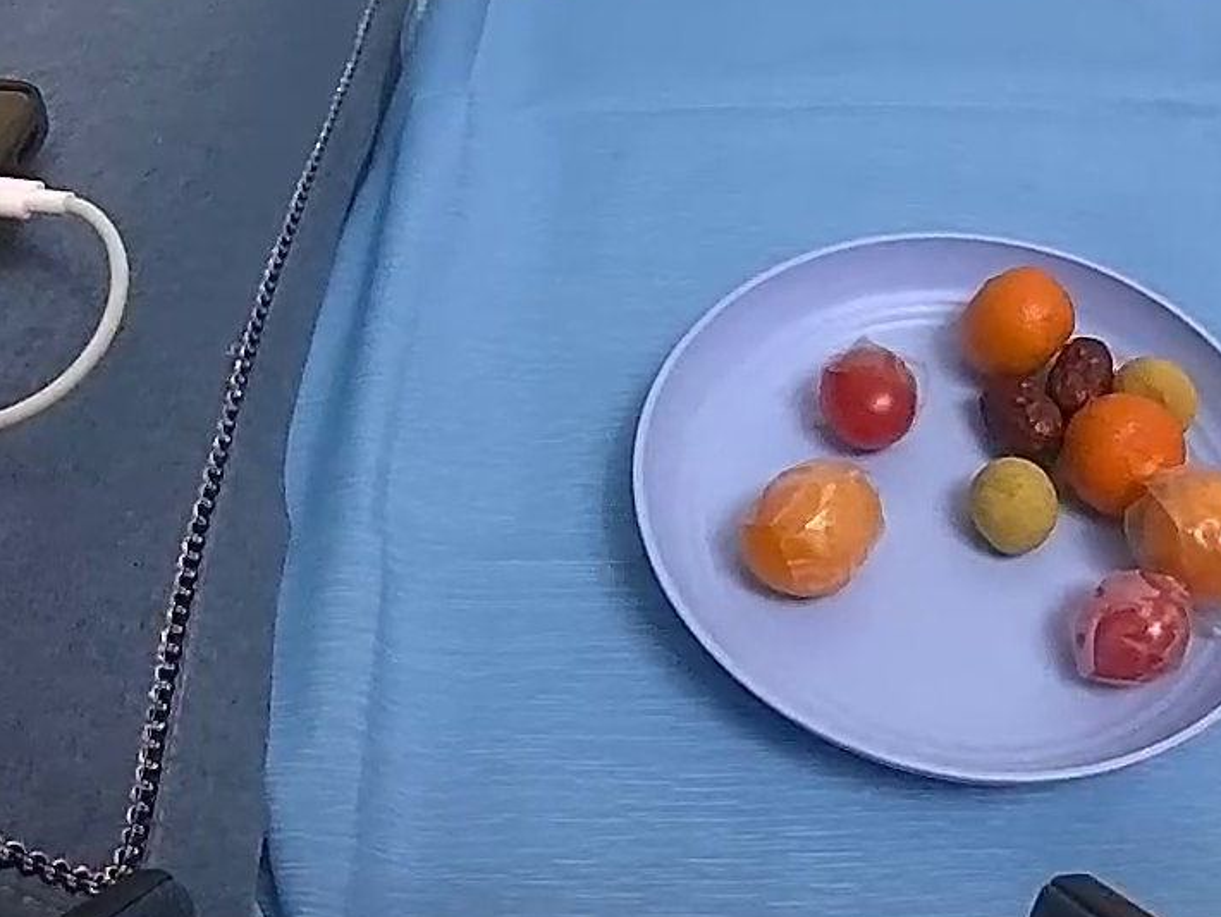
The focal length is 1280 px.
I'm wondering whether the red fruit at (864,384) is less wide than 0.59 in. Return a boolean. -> False
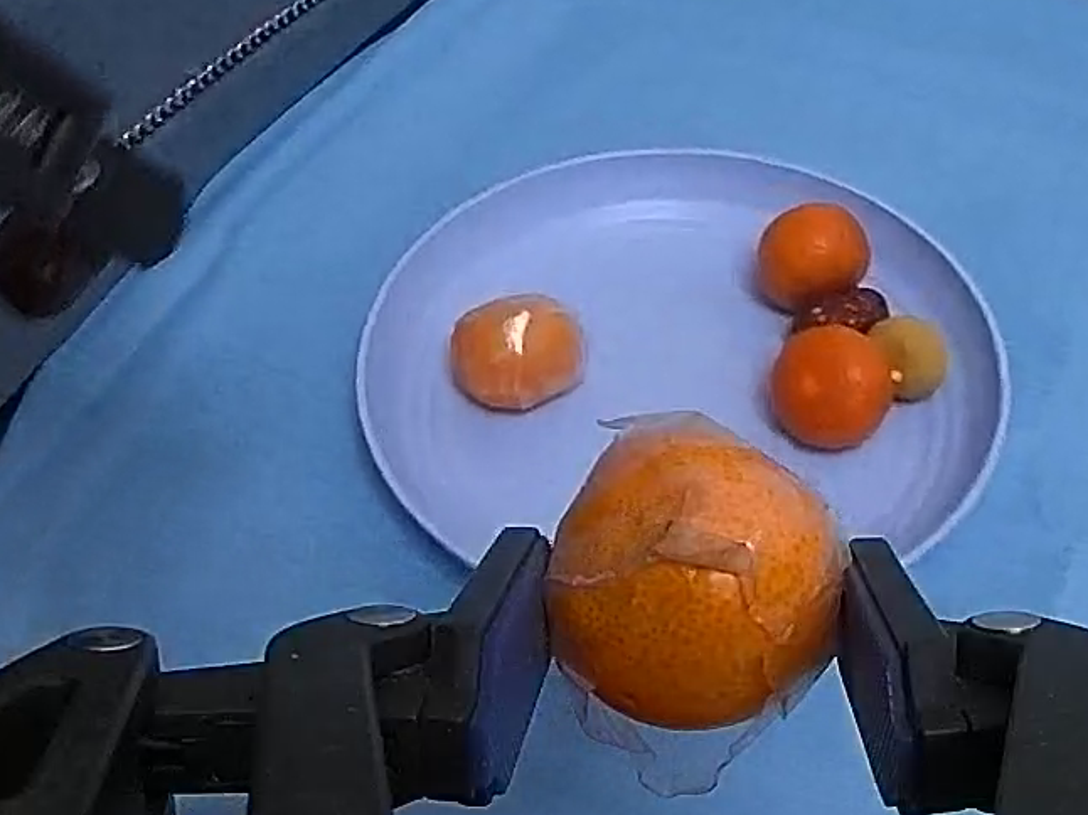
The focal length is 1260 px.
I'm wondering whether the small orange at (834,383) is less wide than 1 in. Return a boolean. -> False
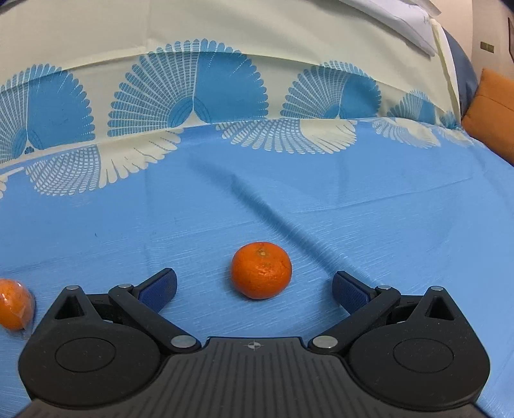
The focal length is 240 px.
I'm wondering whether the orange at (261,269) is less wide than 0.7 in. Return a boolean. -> False
